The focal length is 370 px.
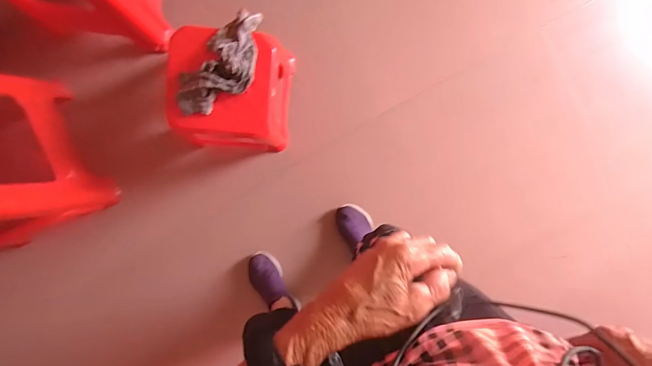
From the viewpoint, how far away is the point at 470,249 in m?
1.618

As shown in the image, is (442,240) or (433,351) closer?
(433,351)

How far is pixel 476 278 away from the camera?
160.5cm

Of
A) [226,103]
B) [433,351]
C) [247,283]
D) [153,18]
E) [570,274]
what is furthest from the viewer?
[570,274]

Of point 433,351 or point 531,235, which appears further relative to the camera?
point 531,235

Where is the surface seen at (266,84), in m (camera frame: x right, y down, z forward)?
(-0.145, -0.241, 0.896)

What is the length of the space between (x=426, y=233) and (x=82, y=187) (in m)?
1.266

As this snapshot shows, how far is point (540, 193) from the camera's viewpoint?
1596mm

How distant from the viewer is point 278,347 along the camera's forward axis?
0.892 ft

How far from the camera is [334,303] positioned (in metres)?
0.285

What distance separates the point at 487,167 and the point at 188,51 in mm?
1288

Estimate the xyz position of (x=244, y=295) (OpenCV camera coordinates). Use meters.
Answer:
(-0.261, 0.364, 1.199)

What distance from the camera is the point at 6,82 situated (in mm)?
920

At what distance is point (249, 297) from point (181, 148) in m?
0.552

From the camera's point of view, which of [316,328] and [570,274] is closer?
[316,328]

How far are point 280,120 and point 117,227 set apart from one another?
63.6cm

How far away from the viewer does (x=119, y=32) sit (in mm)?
1048

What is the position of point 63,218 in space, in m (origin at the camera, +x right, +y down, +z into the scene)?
(-0.719, 0.097, 1.025)

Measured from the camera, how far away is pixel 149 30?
106.4cm

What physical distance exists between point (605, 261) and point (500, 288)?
45.8 centimetres

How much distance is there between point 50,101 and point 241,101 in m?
0.583

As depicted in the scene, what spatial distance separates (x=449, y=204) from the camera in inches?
63.74

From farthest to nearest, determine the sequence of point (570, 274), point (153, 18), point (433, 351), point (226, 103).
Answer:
1. point (570, 274)
2. point (153, 18)
3. point (226, 103)
4. point (433, 351)
